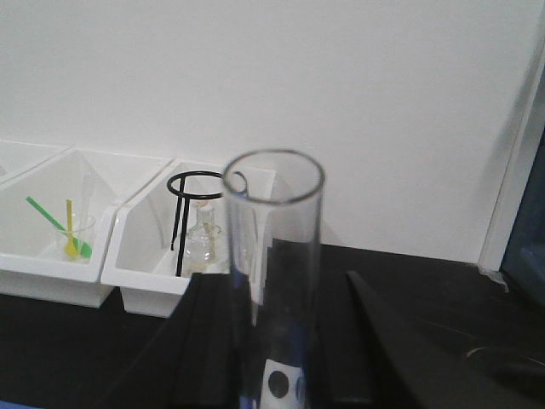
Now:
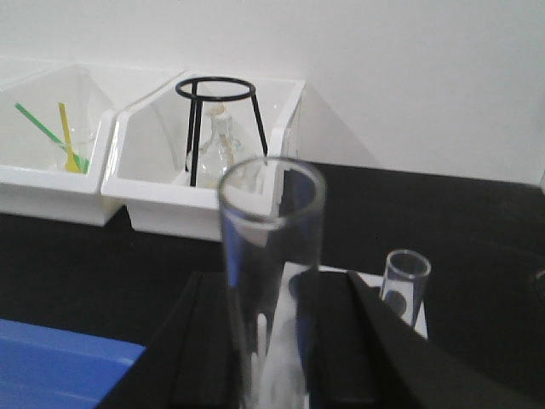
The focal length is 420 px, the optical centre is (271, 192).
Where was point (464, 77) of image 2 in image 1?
[410, 175]
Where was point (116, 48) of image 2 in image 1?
[113, 139]
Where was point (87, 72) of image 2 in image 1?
[85, 158]
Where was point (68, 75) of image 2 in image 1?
[69, 162]
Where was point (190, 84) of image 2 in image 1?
[179, 179]
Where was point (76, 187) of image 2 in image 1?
[78, 275]
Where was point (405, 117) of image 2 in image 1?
[363, 204]
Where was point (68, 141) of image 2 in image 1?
[70, 229]
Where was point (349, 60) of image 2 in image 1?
[315, 157]
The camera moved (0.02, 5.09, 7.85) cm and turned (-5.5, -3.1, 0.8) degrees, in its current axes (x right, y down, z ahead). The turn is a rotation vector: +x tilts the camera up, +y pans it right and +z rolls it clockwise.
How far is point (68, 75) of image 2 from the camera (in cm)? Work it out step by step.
Same point in image 1: (69, 162)
Lens distortion: small
Without the rotation = (69, 162) rotated by (5.5, 3.1, -0.8) degrees = (94, 125)
Parallax in y = 125 - 75 = 50 px
Pixels from centre = 125 - 192 = -67 px
Depth = (focal length * move down - pixels from centre * move ahead) / parallax = (420 * 5.09 - (-67) * 7.85) / 50 = (2137.8 - (-525.95)) / 50 = 2663.75 / 50 = 53.3 cm
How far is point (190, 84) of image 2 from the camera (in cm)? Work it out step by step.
Same point in image 1: (179, 179)
Lens distortion: small
Without the rotation = (179, 179) rotated by (5.5, 3.1, -0.8) degrees = (202, 140)
Parallax in y = 140 - 84 = 56 px
Pixels from centre = 140 - 192 = -52 px
Depth = (focal length * move down - pixels from centre * move ahead) / parallax = (420 * 5.09 - (-52) * 7.85) / 56 = (2137.8 - (-408.2)) / 56 = 2546 / 56 = 45.5 cm
